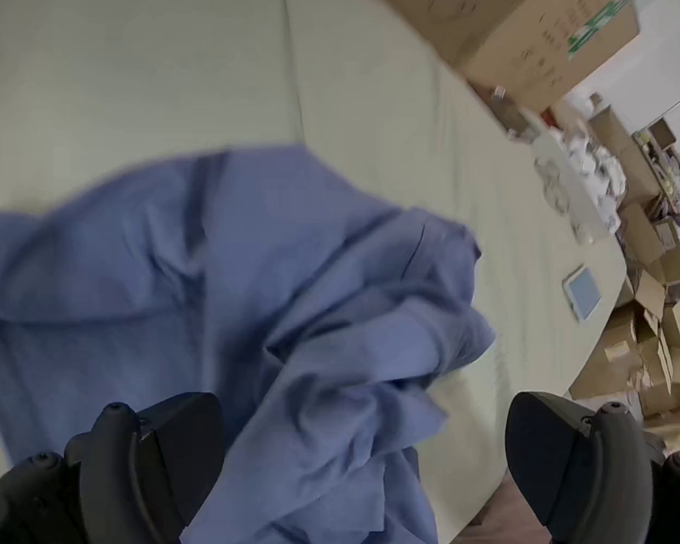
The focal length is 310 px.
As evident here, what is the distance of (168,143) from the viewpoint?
7.87 inches

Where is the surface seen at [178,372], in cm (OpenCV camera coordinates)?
(-9.2, 5.7, 15.4)

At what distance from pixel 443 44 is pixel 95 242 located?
0.718 meters

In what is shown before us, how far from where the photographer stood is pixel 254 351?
6.28 inches

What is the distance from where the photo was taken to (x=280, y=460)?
118 millimetres

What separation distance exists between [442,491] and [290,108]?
36.9cm

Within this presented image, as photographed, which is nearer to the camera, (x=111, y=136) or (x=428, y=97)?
(x=111, y=136)

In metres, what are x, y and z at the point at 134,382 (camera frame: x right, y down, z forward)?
(-0.115, 0.062, 0.140)

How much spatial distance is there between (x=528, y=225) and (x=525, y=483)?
437mm

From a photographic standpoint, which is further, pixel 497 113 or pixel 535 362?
pixel 497 113

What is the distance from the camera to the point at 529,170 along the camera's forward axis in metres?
0.507

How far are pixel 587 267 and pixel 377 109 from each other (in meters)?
0.506

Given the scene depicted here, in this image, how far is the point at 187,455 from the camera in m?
0.068

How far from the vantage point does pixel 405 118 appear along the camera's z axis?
0.354 meters

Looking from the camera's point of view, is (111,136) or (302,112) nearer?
(111,136)

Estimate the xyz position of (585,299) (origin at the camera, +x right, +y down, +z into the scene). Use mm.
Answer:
(424, 53, 418)

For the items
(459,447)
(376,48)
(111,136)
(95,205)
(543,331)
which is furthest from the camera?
(376,48)

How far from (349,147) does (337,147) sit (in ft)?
0.051

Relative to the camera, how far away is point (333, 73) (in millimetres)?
321

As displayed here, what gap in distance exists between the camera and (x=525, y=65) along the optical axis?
1.798 feet

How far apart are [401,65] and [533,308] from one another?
421 millimetres

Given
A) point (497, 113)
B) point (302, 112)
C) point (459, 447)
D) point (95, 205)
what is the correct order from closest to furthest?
point (95, 205) → point (459, 447) → point (302, 112) → point (497, 113)

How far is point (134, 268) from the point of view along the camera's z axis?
15.1 centimetres
